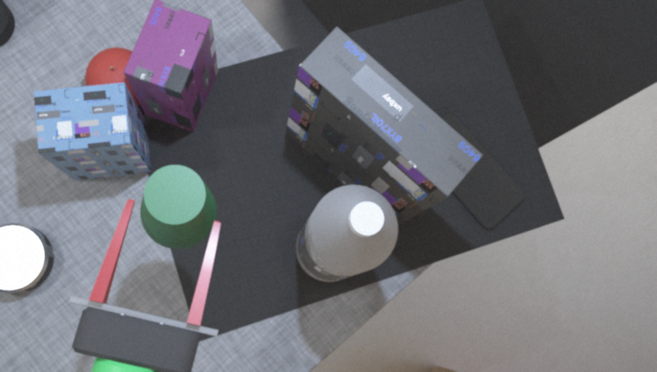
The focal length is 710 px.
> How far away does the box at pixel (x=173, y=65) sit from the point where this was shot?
781mm
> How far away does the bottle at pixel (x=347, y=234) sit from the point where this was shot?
660mm
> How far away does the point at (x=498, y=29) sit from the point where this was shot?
1212mm
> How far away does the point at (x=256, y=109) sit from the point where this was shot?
960mm
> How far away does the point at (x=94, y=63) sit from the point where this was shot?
879mm
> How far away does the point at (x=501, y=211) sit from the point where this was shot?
965mm
